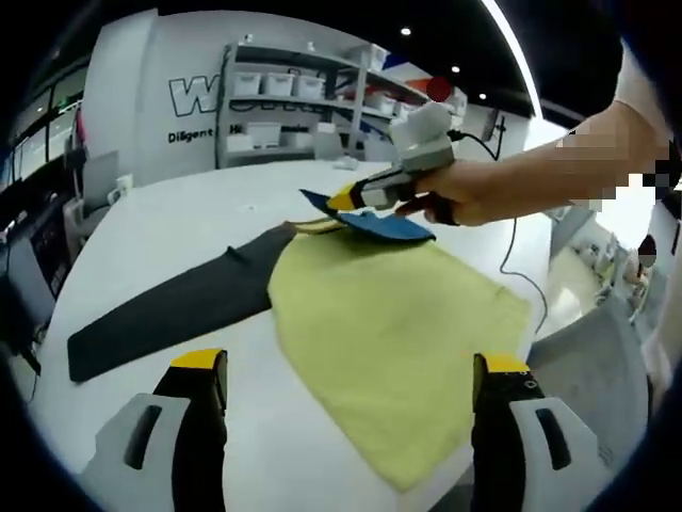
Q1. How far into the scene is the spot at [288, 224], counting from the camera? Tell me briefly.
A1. The camera is 43.4 centimetres from the spot at [288, 224].

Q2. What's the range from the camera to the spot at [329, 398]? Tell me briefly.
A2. The depth is 16.9 centimetres.

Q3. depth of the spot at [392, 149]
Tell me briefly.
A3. I'd say 162.5 centimetres.

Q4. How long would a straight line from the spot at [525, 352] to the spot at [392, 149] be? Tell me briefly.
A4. Somewhere around 171.1 centimetres.

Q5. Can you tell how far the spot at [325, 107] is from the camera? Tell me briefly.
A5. 260.9 centimetres or so.

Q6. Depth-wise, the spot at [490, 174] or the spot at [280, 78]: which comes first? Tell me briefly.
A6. The spot at [490, 174], by the look of it.

